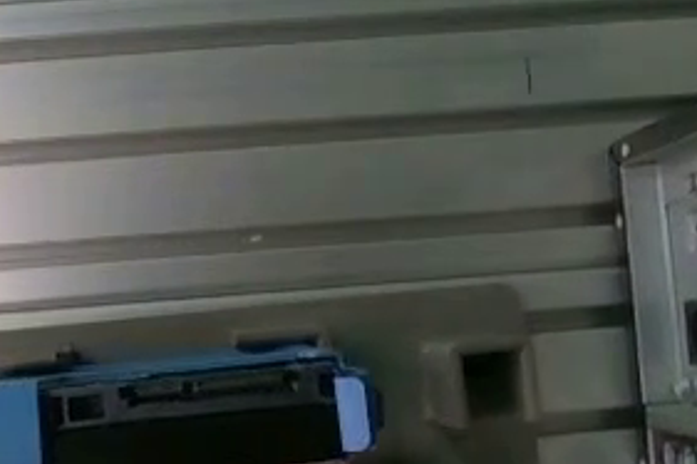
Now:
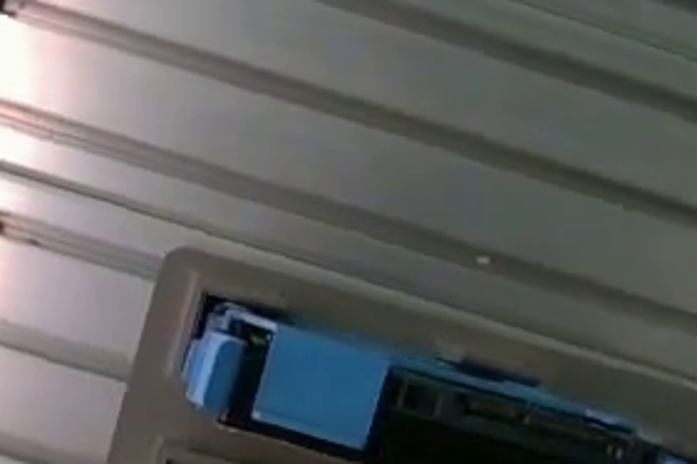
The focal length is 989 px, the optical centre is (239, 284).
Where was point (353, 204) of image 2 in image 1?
[110, 235]
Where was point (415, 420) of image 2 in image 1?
[93, 429]
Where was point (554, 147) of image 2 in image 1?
[277, 110]
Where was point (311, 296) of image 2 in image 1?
[100, 336]
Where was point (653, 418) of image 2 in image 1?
[467, 325]
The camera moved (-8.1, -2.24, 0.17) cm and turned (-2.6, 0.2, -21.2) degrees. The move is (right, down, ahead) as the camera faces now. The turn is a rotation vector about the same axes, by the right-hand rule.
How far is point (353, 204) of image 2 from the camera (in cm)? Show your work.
Match in image 1: (110, 235)
Lens distortion: small
Corrected for the turn = (110, 235) rotated by (2.6, -0.2, 21.2) degrees = (141, 147)
Disparity in x = 141 − 353 = -212 px
Pixels from centre = 141 − 239 = -98 px
Depth = (focal length × move right − pixels from centre × move ahead) / disparity = (989 × (-8.1) − (-98) × 0.17) / (-212) = (-8010.9 − (-16.66)) / (-212) = -7994.24 / (-212) = 37.7 cm
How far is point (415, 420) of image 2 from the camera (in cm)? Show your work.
Match in image 1: (93, 429)
Lens distortion: small
Corrected for the turn = (93, 429) rotated by (2.6, -0.2, 21.2) degrees = (56, 322)
Disparity in x = 56 − 415 = -359 px
Pixels from centre = 56 − 239 = -183 px
Depth = (focal length × move right − pixels from centre × move ahead) / disparity = (989 × (-8.1) − (-183) × 0.17) / (-359) = (-8010.9 − (-31.11)) / (-359) = -7979.79 / (-359) = 22.2 cm
